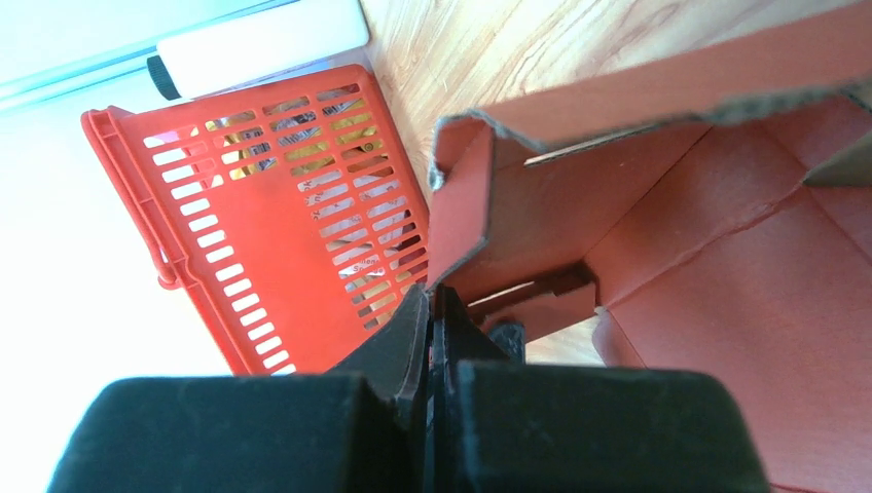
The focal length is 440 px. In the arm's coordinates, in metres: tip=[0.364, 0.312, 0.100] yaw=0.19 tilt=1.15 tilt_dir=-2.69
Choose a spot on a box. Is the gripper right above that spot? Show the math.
Box: at (652, 194)
Spot straight below the gripper: (498, 259)
Gap right in the picture ≈ 0.008 m
Gap up in the picture ≈ 0.018 m
Picture right, in the arm's axes = (cos(yaw), sin(yaw)) = (cos(0.19), sin(0.19)) = (0.982, 0.189)
Picture up, in the arm's axes = (-sin(yaw), cos(yaw)) = (-0.189, 0.982)
Move = gap right × picture right + gap up × picture up = 0.008 × (0.982, 0.189) + 0.018 × (-0.189, 0.982) = (0.004, 0.019) m
Goal = tip + move = (0.364, 0.312) + (0.004, 0.019) = (0.368, 0.331) m
Distance to move = √(0.004² + 0.019²) = 0.019 m
Lined up (within 0.02 m)? 0.019 < 0.02, so yes
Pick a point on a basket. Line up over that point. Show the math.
Basket: at (261, 175)
Spot straight below the gripper: (498, 259)
Gap right in the picture ≈ -0.226 m
Gap up in the picture ≈ -0.184 m, after correcting for the viewing angle (in raw pixels, the point is above the landing spot)
Picture right, in the arm's axes = (cos(yaw), sin(yaw)) = (cos(0.19), sin(0.19)) = (0.982, 0.189)
Picture up, in the arm's axes = (-sin(yaw), cos(yaw)) = (-0.189, 0.982)
Move = gap right × picture right + gap up × picture up = -0.226 × (0.982, 0.189) + (-0.184) × (-0.189, 0.982) = (-0.187, -0.223) m
Goal = tip + move = (0.364, 0.312) + (-0.187, -0.223) = (0.177, 0.089) m
Distance to move = √((-0.187)² + (-0.223)²) = 0.291 m
Already lined up (within 0.02 m)? 0.291 ≥ 0.02, so no
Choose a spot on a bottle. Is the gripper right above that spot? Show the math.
Bottle: at (300, 38)
Spot straight below the gripper: (498, 259)
Gap right in the picture ≈ -0.279 m
Gap up in the picture ≈ -0.106 m, after correcting for the viewing angle (in raw pixels, the point is above the landing spot)
Picture right, in the arm's axes = (cos(yaw), sin(yaw)) = (cos(0.19), sin(0.19)) = (0.982, 0.189)
Picture up, in the arm's axes = (-sin(yaw), cos(yaw)) = (-0.189, 0.982)
Move = gap right × picture right + gap up × picture up = -0.279 × (0.982, 0.189) + (-0.106) × (-0.189, 0.982) = (-0.254, -0.157) m
Goal = tip + move = (0.364, 0.312) + (-0.254, -0.157) = (0.110, 0.155) m
Distance to move = √((-0.254)² + (-0.157)²) = 0.299 m
Lined up (within 0.02 m)? 0.299 ≥ 0.02, so no
